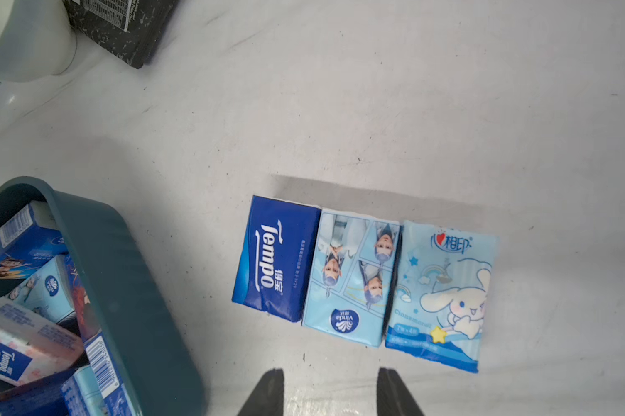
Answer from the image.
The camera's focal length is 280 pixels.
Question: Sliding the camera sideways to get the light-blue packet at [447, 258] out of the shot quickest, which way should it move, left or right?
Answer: left

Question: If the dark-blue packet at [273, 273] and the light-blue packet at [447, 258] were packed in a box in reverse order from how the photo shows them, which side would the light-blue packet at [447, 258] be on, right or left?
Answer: left

